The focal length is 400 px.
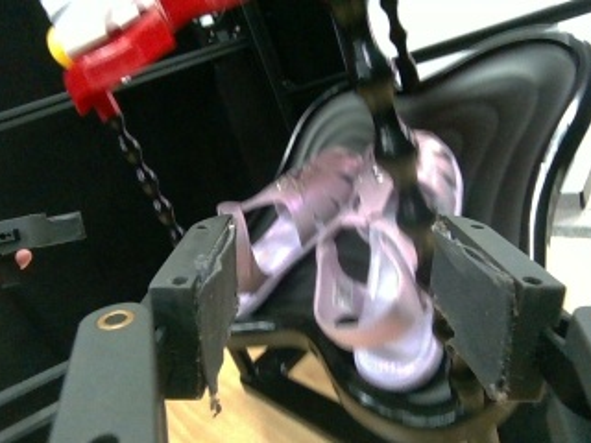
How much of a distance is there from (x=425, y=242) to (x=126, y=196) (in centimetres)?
119.7

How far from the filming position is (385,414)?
204mm

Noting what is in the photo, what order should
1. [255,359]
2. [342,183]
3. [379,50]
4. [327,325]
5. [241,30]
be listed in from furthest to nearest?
[241,30]
[255,359]
[342,183]
[327,325]
[379,50]

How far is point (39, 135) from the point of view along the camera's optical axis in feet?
3.407

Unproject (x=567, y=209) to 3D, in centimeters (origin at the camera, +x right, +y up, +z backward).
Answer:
(107.0, 4.7, -155.3)

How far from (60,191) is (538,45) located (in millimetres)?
1140

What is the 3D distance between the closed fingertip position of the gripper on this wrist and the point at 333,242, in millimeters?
128

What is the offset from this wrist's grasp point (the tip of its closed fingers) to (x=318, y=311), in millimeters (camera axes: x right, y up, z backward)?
(2, -41, -102)

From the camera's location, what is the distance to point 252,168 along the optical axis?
4.970 feet

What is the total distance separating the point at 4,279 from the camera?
1.103 ft

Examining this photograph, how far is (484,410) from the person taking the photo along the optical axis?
0.182 metres

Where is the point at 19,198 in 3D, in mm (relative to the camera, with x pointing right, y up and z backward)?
(-703, 59, -1024)

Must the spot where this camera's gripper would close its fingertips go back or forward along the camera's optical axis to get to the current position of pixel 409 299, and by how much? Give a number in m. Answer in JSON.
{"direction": "forward", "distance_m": 0.074}

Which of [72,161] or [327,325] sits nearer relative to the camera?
[327,325]

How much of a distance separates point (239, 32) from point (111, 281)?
933 millimetres

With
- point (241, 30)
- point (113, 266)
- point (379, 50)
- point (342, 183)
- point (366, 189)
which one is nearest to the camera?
point (379, 50)

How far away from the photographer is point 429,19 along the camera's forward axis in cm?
113.3

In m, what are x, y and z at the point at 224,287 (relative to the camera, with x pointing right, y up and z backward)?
(-0.016, -0.015, -0.091)

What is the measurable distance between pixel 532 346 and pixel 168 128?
1342mm

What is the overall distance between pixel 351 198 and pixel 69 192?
3.410ft

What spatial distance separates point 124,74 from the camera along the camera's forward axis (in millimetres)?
238

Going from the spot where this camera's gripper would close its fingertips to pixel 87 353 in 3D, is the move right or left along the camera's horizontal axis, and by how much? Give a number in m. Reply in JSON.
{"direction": "left", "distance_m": 0.041}

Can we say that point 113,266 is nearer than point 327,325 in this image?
No

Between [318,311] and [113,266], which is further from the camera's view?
[113,266]

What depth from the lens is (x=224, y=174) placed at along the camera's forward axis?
4.729 ft

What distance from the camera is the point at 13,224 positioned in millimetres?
283

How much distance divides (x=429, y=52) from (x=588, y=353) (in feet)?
3.843
